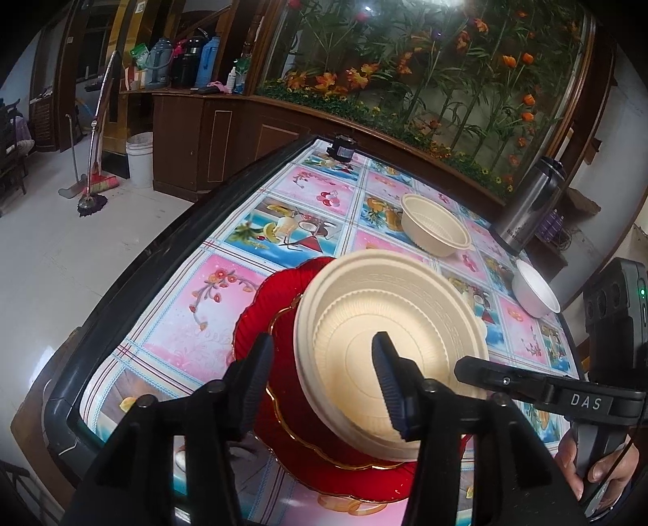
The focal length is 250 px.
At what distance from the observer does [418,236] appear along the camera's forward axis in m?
0.371

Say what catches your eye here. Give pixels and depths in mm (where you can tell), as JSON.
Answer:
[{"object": "cream bowl", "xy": [344, 351], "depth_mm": 167}, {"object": "small white bowl", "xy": [534, 289]}, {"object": "steel thermos", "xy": [529, 206], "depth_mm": 482}]

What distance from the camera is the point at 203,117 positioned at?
107.3cm

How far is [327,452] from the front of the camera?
122mm

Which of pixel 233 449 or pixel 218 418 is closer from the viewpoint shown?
pixel 218 418

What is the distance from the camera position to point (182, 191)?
1.407 metres

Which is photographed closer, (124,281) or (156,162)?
(124,281)

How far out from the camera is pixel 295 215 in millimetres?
344

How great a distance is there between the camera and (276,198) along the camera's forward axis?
0.362m

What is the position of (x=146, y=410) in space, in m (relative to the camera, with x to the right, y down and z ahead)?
(-0.060, 0.047, 0.059)

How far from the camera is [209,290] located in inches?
8.49

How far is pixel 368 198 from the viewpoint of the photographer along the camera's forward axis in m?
0.461

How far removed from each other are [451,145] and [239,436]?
5.140 feet

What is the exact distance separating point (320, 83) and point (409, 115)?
519 mm

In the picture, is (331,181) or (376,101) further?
(376,101)

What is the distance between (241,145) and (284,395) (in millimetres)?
1533

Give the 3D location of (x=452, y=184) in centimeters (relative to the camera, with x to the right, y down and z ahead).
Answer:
(74.1, -51.0, 123.1)

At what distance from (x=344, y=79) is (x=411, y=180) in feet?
2.838
